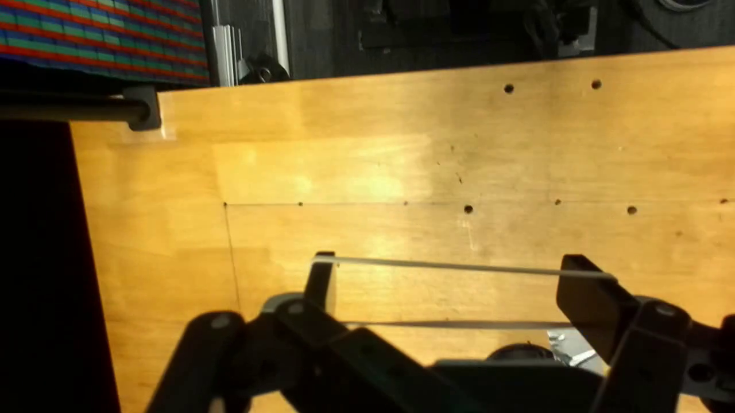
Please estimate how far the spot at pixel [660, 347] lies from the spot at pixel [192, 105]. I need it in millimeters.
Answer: 540 mm
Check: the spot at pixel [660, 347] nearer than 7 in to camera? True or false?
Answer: true
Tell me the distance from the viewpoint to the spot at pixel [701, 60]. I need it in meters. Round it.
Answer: 0.39 m
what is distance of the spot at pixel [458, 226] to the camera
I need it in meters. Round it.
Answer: 0.47 m
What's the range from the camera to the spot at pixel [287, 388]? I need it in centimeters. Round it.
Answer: 11 cm
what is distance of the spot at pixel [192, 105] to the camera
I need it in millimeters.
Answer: 523 mm
